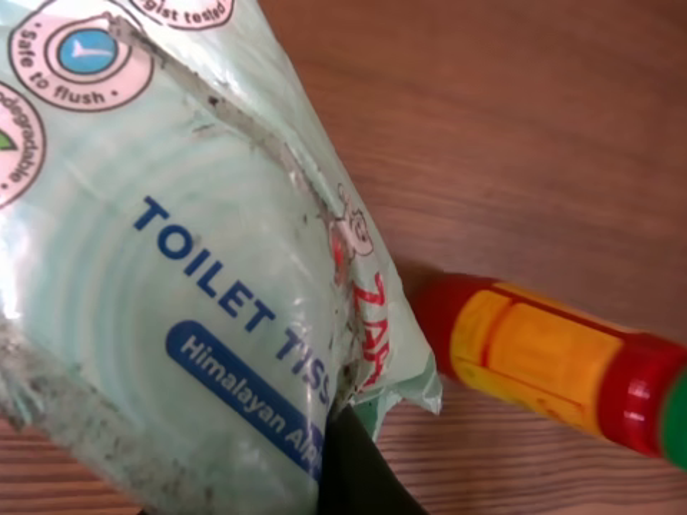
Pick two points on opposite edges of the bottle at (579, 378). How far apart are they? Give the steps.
Actual size ≈ 4.5 cm
Opposite edges: (563, 422), (601, 320)
Size in the image = √((601 − 563)² + (422 − 320)²) = 109 px
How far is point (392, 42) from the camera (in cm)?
25.9
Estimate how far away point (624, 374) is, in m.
0.170
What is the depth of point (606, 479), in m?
0.372
